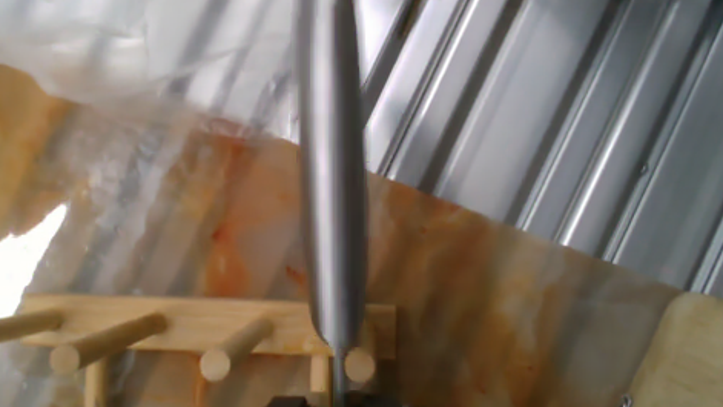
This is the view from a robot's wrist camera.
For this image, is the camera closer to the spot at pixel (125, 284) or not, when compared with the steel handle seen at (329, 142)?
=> No
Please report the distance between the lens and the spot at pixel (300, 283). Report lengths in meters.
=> 0.301m
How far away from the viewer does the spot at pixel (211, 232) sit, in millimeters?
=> 302mm
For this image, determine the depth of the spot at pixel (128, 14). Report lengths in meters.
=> 0.242m
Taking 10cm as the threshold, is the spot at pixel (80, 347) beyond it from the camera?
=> Yes
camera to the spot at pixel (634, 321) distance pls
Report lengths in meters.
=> 0.297m
